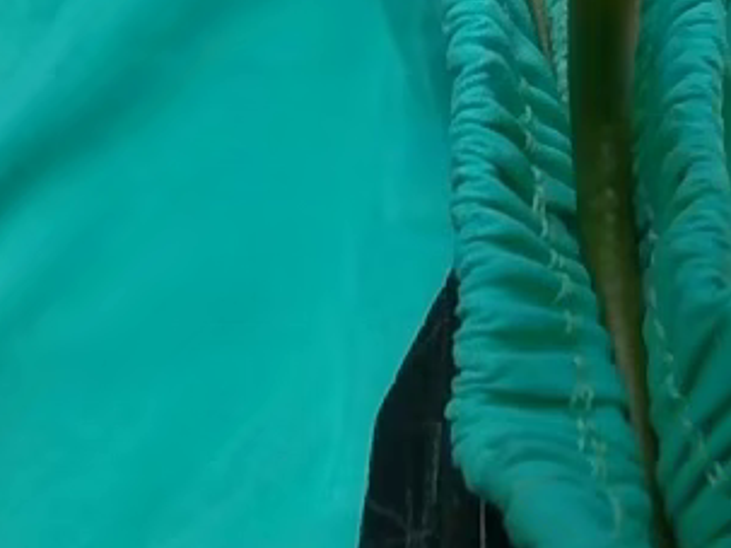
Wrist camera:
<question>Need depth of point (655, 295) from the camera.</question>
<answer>It's 7.1 cm away.</answer>
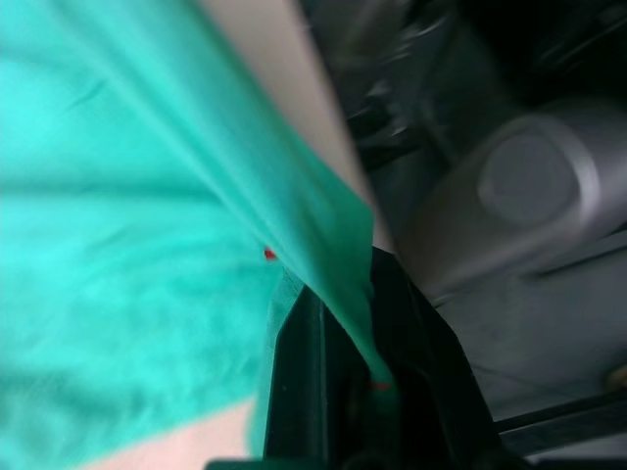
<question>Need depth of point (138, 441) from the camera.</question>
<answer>It's 14.5 cm away.</answer>
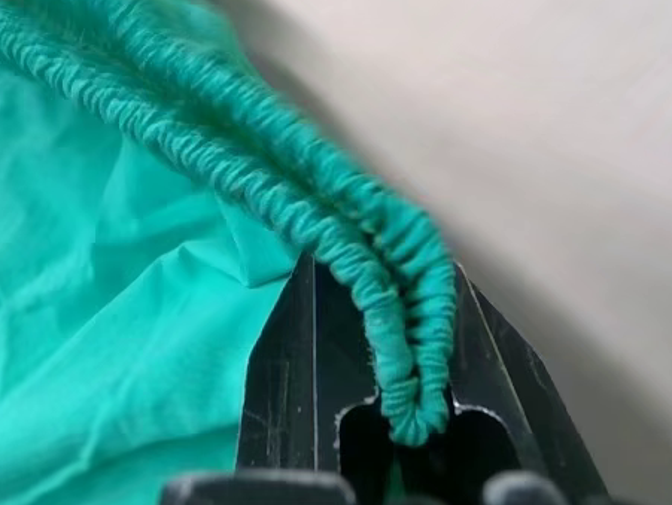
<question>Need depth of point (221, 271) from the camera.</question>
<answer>It's 12.0 cm away.</answer>
